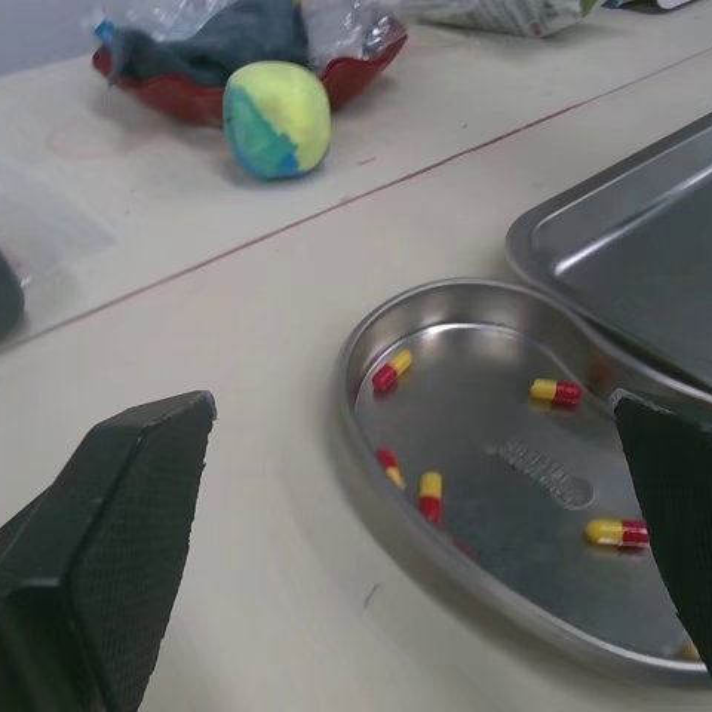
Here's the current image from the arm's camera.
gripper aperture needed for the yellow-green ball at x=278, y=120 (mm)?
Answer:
My estimate is 65 mm.
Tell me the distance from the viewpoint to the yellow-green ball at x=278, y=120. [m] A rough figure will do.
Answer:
0.34 m, roughly.
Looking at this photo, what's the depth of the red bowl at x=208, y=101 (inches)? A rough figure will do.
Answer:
About 15 in.
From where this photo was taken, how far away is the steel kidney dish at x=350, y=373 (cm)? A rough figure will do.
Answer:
Roughly 22 cm from the viewpoint.
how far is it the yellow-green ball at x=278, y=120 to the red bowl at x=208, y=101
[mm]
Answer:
They're about 87 mm apart.
